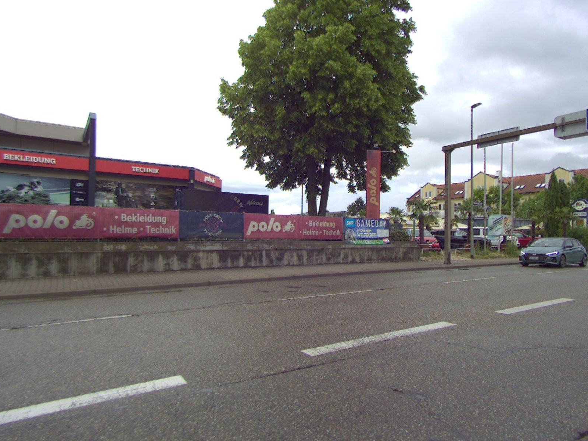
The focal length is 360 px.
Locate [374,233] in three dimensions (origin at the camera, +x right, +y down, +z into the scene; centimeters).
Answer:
(392, 62, 1779)

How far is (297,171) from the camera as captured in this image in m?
25.3

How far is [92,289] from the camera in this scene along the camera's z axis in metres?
8.78

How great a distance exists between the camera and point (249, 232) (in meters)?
13.9

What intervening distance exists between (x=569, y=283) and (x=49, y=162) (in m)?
28.0

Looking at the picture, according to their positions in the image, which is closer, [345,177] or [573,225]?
[345,177]

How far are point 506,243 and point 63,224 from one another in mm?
25914

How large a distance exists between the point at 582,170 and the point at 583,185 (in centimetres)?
1293

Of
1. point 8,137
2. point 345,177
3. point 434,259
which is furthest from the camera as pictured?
point 8,137

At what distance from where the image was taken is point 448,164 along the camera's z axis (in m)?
18.0

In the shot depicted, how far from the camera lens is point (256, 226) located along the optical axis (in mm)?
14146

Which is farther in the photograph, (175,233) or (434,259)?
(434,259)

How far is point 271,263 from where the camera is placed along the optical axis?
14209 mm

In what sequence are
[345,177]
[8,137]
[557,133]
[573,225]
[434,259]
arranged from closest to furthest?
[557,133], [434,259], [345,177], [8,137], [573,225]

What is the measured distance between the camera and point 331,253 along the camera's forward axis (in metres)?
16.0

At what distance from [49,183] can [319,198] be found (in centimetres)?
1827

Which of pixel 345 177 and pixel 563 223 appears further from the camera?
pixel 563 223

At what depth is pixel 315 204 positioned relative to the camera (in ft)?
74.6

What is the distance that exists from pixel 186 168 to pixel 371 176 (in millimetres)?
16006

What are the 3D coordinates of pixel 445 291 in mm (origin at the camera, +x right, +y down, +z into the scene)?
(3684, 1657, 8963)

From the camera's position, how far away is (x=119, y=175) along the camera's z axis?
26.4 meters

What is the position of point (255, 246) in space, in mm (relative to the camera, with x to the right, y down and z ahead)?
(-1470, 960, 13878)

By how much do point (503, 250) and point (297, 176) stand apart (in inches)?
582
